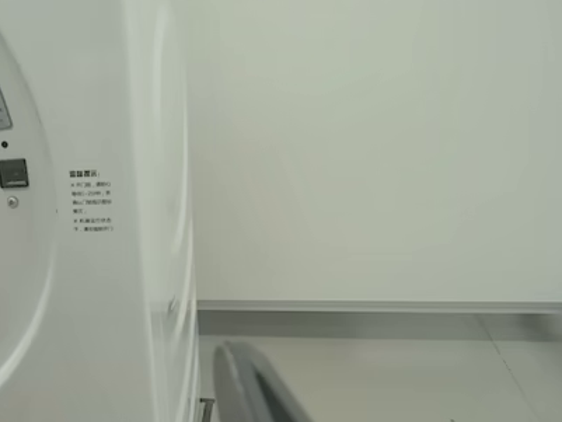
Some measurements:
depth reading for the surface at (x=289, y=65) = 114.8 cm
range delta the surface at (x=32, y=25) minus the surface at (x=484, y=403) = -66.8 cm
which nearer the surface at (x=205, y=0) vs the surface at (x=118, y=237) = the surface at (x=118, y=237)
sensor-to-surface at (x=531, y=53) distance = 117.3 cm
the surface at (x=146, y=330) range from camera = 54.5 cm
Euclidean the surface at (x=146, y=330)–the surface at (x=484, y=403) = 75.1 cm
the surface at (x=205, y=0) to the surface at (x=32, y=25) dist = 65.6 cm
